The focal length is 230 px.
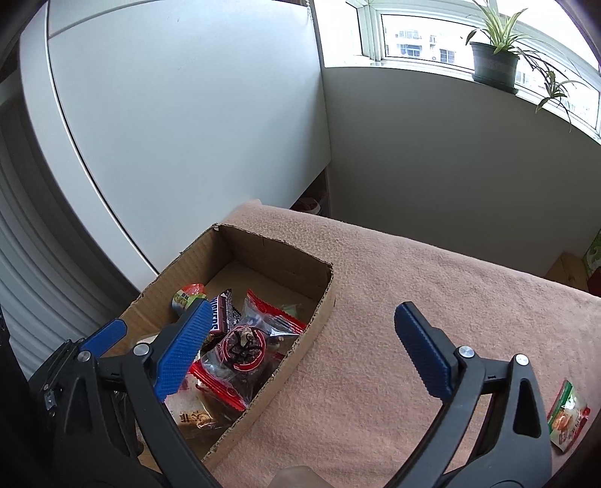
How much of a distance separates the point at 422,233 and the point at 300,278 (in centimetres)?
65.3

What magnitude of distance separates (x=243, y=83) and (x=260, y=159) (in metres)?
0.16

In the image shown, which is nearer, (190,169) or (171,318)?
(171,318)

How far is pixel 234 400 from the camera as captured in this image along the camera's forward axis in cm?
13.0

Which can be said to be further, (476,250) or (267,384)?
(476,250)

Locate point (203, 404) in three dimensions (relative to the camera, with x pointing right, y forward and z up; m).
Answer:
(-0.078, 0.137, -0.133)

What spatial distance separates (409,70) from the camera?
423 mm

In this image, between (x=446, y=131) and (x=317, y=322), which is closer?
(x=317, y=322)

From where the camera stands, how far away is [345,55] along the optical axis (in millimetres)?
618

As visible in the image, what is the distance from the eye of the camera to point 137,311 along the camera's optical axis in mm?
196

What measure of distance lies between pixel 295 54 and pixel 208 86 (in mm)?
277

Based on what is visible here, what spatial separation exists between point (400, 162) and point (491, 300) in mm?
519

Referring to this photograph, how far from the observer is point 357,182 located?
0.74m

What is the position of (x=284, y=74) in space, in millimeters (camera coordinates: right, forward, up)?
(-37, 414, 354)

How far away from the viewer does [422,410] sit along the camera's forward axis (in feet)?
0.46

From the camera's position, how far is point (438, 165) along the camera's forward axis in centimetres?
55.4

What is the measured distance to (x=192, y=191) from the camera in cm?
31.6

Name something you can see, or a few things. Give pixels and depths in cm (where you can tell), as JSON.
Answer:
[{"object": "open cardboard box", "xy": [323, 300], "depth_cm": 17.2}, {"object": "potted plant", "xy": [494, 64]}, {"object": "cloth", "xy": [413, 270], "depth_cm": 24.7}, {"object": "green-red snack packet", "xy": [567, 417]}, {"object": "white cabinet", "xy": [169, 131], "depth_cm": 25.0}]
